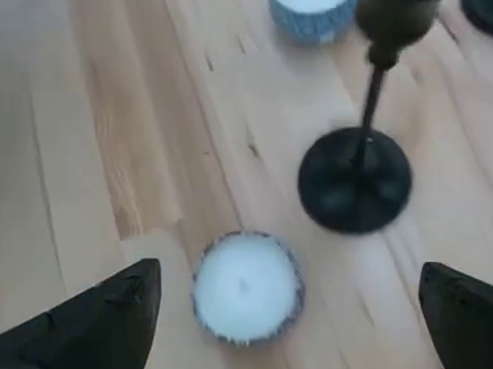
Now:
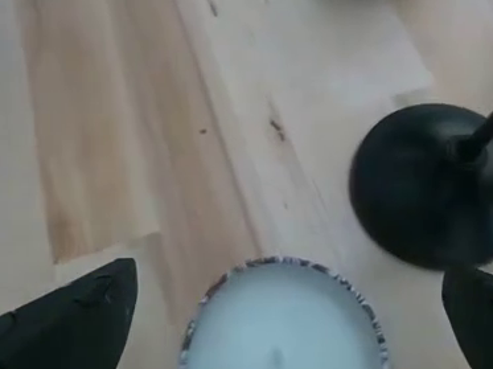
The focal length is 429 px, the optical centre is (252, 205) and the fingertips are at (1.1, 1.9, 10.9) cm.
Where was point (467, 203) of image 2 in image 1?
[368, 190]
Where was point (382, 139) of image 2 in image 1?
[317, 153]
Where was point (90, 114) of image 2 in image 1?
[135, 145]
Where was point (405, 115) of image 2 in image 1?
[333, 136]
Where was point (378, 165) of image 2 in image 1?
[313, 170]
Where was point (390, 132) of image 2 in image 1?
[322, 148]
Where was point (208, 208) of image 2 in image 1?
[209, 202]
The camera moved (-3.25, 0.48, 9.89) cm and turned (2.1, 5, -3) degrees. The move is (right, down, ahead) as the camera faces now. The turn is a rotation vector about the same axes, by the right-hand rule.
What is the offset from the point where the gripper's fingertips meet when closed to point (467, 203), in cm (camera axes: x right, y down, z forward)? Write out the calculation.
In image 1: (368, 190)
Lens distortion: small
Corrected for the turn = (368, 190) rotated by (-2.1, -5, 3) degrees = (329, 211)
Disparity in x = 329 - 467 = -138 px
Pixels from centre = 329 - 252 = 77 px
Depth = (focal length * move right - pixels from centre * move ahead) / disparity = (429 * (-3.25) - 77 * 9.89) / (-138) = (-1394.25 - 761.53) / (-138) = -2155.78 / (-138) = 15.6 cm
Right of the camera = (x - centre x) * depth / focal length = (467 - 252) * 15.6 / 429 = 7.8 cm
Down from the camera = (y - centre y) * depth / focal length = (203 - 205) * 15.6 / 429 = -0.1 cm
Offset = (right, down, depth) - fingertips = (7.8, -0.1, 15.6) - (1.1, 1.9, 10.9) = (6.7, -2.0, 4.7) cm
Would the fingertips close on that exact spot? no
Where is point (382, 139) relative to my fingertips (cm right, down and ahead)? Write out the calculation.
In image 1: (317, 153)
Lens distortion: small
Corrected for the turn = (317, 153) rotated by (-2.1, -5, 3) degrees = (281, 172)
Disparity in x = 281 - 382 = -101 px
Pixels from centre = 281 - 252 = 29 px
Depth = (focal length * move right - pixels from centre * move ahead) / disparity = (429 * (-3.25) - 29 * 9.89) / (-101) = (-1394.25 - 286.81) / (-101) = -1681.06 / (-101) = 16.6 cm
Right of the camera = (x - centre x) * depth / focal length = (382 - 252) * 16.6 / 429 = 5.0 cm
Down from the camera = (y - centre y) * depth / focal length = (139 - 205) * 16.6 / 429 = -2.6 cm
Offset = (right, down, depth) - fingertips = (5.0, -2.6, 16.6) - (1.1, 1.9, 10.9) = (3.9, -4.5, 5.7) cm
Would the fingertips close on that exact spot? no
